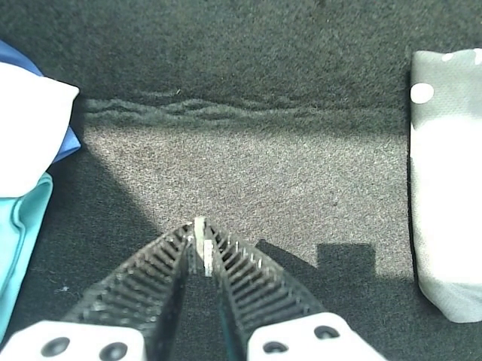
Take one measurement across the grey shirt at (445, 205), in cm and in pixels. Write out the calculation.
True size ≈ 16.3 cm
Edge pixels: (445, 53), (445, 317)
Apparent size = 317 - 53 = 264 px
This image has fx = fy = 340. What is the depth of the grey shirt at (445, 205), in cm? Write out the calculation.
Depth = focal length * true size / apparent size = 340 * 16.3 / 264 = 21.0 cm
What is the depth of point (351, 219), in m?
0.207
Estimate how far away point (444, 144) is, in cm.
19.3
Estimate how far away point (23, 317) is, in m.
0.223
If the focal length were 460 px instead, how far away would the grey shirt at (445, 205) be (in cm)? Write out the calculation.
Depth = focal length * true size / apparent size = 460 * 16.3 / 264 = 28.4 cm
